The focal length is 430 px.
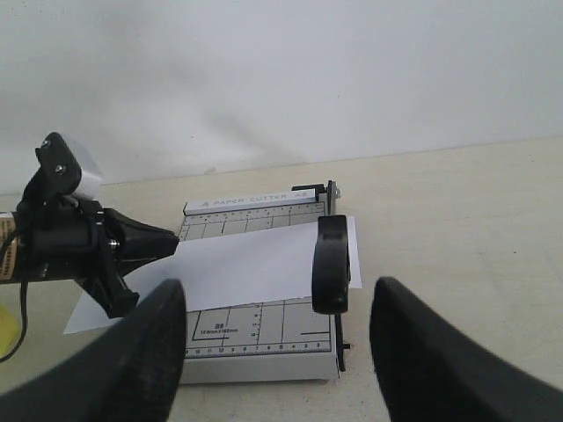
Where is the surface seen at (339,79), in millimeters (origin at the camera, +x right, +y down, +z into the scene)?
(79, -150, 581)

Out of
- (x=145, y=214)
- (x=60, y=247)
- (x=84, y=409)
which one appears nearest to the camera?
(x=84, y=409)

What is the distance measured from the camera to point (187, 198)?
2.089ft

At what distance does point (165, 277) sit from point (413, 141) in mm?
392

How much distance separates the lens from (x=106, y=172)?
70.6cm

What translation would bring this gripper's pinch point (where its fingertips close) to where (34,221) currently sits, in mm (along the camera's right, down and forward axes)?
(-178, -10, 197)

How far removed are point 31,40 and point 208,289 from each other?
0.434m

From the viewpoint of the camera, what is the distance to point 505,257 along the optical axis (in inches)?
17.20

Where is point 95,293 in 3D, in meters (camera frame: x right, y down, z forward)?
(-0.143, 0.079, 0.338)

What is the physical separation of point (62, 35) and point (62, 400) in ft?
2.042

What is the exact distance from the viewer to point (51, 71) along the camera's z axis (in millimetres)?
612

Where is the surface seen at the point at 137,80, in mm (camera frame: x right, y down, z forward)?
(-199, -155, 608)

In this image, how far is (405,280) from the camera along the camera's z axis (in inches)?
17.08

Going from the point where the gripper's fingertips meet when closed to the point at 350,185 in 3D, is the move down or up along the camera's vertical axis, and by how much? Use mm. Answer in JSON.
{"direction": "up", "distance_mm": 40}

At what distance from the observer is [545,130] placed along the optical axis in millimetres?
599

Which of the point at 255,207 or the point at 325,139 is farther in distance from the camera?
the point at 325,139

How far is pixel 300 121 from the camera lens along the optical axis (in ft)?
2.042

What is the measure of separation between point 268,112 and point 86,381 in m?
0.566

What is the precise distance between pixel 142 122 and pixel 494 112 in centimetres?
49.7

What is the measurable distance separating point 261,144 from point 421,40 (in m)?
0.258

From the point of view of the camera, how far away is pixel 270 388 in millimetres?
364

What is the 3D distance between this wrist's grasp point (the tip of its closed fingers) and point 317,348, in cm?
24.4

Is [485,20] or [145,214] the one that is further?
[145,214]

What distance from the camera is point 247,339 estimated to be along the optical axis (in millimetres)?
362

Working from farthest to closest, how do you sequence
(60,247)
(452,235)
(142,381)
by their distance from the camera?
(452,235)
(60,247)
(142,381)

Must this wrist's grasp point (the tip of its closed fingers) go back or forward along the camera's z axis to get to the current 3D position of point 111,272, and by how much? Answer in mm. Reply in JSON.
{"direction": "forward", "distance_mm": 211}

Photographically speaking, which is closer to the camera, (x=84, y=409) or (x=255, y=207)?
(x=84, y=409)
